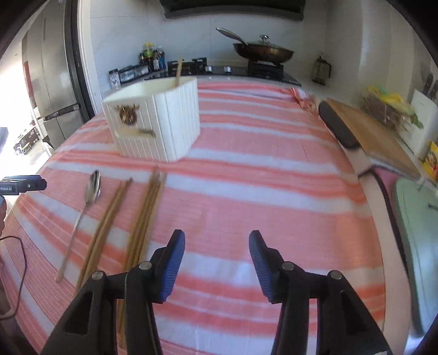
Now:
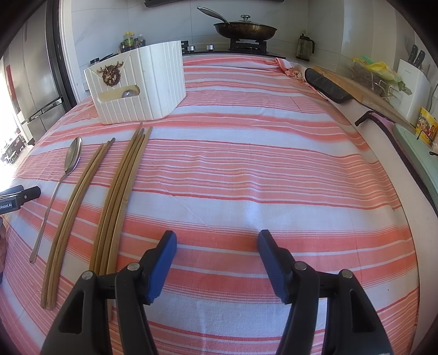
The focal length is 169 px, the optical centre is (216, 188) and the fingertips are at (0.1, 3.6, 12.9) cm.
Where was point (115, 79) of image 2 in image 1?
[132, 120]
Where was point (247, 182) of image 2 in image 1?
[245, 243]
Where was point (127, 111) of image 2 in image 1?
[143, 150]
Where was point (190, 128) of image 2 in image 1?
[201, 179]
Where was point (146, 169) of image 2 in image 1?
[161, 220]
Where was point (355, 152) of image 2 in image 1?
[350, 209]
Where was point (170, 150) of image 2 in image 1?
[182, 202]
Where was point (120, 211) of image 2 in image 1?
[140, 258]
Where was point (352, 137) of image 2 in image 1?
[352, 189]
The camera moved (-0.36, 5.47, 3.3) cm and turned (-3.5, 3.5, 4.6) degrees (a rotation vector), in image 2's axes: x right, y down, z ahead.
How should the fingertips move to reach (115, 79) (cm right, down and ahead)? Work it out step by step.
Match in image 1: (132, 120)
Lens distortion: too large to triangulate
Estimated depth ~ 18.1 cm
Right of the camera ~ -15.2 cm
Down from the camera ~ -16.6 cm
From the fingertips = (right, down, depth) - fingertips = (-15.2, -16.6, 18.1) - (0.1, 3.6, 12.9) = (-15.3, -20.2, 5.2) cm
Would closing now pinch that exact spot? no
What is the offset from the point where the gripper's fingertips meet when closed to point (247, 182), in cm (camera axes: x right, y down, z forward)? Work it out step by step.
Match in image 1: (245, 243)
Lens distortion: too large to triangulate
Estimated depth ~ 15.4 cm
Right of the camera = (x - centre x) * depth / focal length = (247 - 216) * 15.4 / 169 = 2.8 cm
Down from the camera = (y - centre y) * depth / focal length = (182 - 188) * 15.4 / 169 = -0.5 cm
From the fingertips = (right, down, depth) - fingertips = (2.8, -0.5, 15.4) - (0.1, 3.6, 12.9) = (2.7, -4.1, 2.5) cm
Would closing now pinch that exact spot? no
